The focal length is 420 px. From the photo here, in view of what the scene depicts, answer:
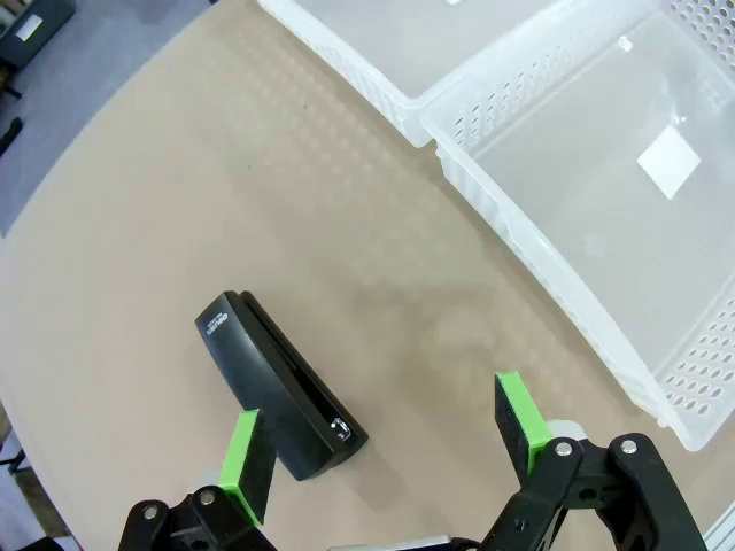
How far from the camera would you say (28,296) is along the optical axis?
29.3cm

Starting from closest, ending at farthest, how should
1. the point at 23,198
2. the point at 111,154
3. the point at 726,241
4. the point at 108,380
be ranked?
the point at 726,241 < the point at 108,380 < the point at 111,154 < the point at 23,198

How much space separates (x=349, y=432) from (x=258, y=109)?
0.226m

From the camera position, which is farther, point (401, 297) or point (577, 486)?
point (401, 297)

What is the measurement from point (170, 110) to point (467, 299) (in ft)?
0.870

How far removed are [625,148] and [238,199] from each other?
265 millimetres

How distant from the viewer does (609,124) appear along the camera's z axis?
236 millimetres

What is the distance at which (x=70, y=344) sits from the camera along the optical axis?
27.9cm

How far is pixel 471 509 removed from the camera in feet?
0.741

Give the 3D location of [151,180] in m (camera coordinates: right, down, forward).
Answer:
(-0.166, -0.077, 0.282)

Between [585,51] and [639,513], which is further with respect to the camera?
[585,51]

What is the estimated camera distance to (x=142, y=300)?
27.2 cm

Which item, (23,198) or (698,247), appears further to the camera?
(23,198)

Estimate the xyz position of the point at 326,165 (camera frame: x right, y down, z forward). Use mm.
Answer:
(-27, -75, 263)

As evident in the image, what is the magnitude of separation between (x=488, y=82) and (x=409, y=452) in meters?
0.212

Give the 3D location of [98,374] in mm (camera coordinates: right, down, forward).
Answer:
(-210, 72, 272)

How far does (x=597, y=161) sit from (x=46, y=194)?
45.5 cm

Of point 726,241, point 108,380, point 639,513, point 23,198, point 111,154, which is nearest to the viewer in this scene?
point 639,513

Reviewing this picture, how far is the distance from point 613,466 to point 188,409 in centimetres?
25.5

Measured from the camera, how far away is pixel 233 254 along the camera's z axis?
10.43 inches

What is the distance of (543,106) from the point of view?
24.4 centimetres

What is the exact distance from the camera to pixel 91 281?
281 millimetres

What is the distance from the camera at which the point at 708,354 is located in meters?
0.188
